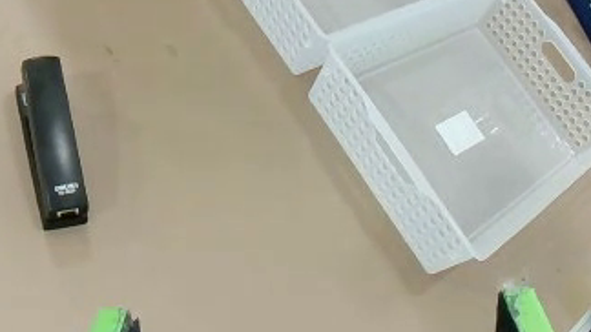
Input: Longest side of the black stapler at column 51, row 139 — how long?
Output: 4.8 inches or so.
